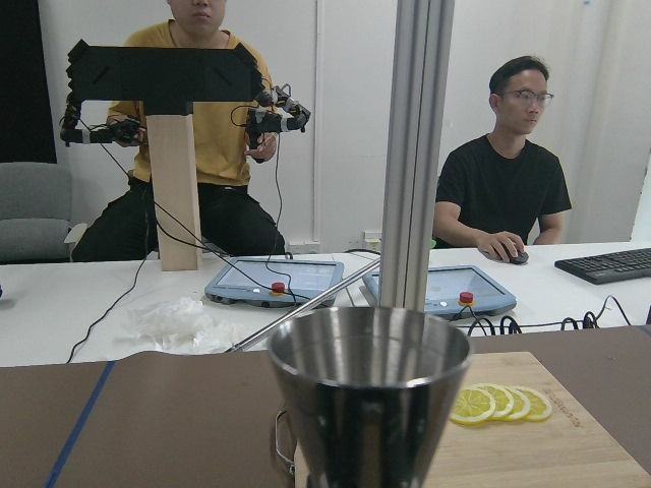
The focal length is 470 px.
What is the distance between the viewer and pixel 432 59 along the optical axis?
561 mm

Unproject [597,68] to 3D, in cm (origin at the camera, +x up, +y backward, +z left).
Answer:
(87.0, -229.9, -132.4)

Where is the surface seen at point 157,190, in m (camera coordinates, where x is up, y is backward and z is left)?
(0.139, -1.176, 0.420)

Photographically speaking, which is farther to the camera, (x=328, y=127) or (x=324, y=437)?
(x=328, y=127)

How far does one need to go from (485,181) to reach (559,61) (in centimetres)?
123.8

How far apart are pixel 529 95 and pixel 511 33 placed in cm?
111.9

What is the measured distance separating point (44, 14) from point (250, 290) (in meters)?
1.88

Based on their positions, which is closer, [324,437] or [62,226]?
[324,437]

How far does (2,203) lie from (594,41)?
2.86 metres

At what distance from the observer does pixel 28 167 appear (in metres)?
2.07

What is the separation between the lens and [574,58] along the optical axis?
94.92 inches

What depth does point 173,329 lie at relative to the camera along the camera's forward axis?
89.3 cm

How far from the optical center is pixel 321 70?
237.2 cm

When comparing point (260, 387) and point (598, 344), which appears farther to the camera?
point (598, 344)

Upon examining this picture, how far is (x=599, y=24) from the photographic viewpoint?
227.4 centimetres

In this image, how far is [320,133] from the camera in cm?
247.3

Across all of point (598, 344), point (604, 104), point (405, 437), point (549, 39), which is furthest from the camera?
point (549, 39)

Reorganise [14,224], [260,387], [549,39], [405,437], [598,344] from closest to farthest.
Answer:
[405,437], [260,387], [598,344], [14,224], [549,39]

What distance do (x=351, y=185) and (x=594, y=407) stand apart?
2.10 metres

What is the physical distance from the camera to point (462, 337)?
0.786ft

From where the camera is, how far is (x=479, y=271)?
1163 millimetres

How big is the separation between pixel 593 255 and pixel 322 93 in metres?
1.53

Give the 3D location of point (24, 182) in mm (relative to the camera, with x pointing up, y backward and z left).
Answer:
(282, -2072, 1324)
